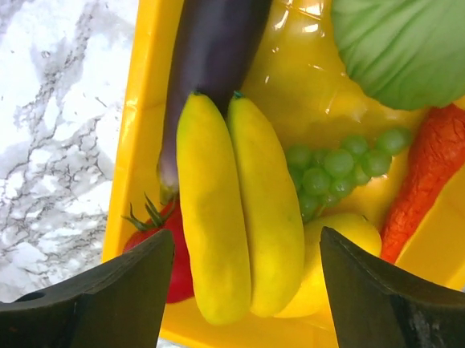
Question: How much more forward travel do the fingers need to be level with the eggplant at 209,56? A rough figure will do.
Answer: Roughly 10cm.

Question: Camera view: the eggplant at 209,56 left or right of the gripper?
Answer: Left.

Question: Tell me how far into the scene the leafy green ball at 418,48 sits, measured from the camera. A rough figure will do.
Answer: Roughly 14cm.

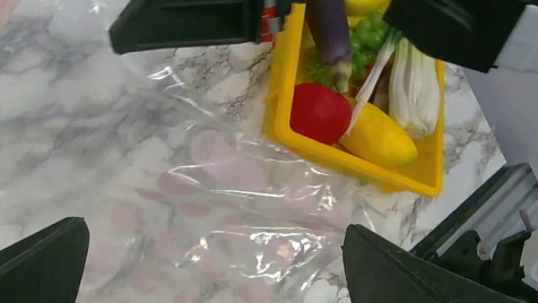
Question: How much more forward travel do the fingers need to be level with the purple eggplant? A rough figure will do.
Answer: Roughly 37cm.

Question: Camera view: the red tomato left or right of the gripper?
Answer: Right.

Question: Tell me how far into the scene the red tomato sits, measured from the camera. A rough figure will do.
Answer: Roughly 46cm.

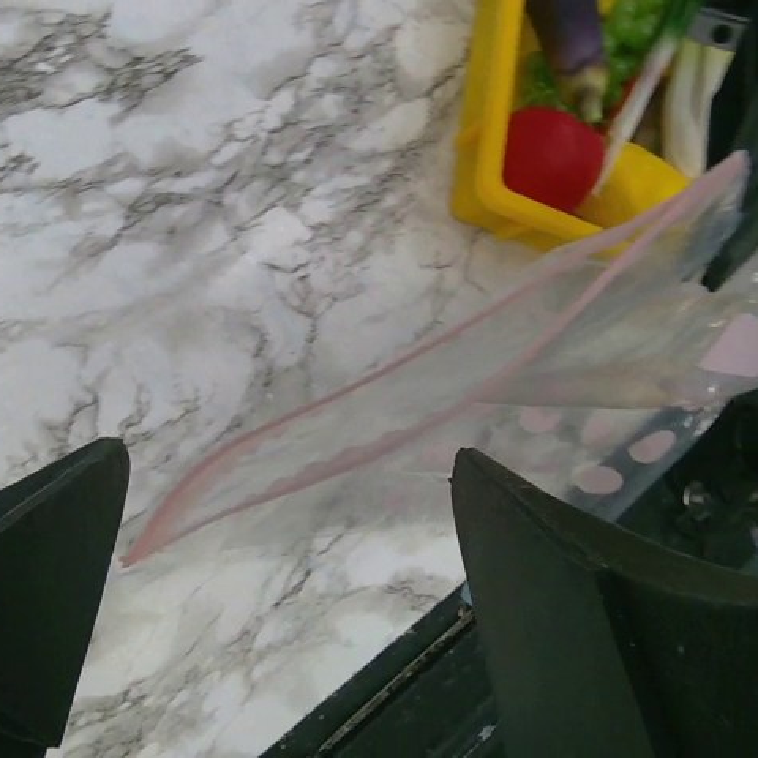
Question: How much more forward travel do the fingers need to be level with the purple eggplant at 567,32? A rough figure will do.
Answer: Roughly 36cm.

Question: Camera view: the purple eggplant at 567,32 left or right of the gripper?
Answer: Right.

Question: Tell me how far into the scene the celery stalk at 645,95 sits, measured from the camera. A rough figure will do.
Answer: Roughly 43cm.

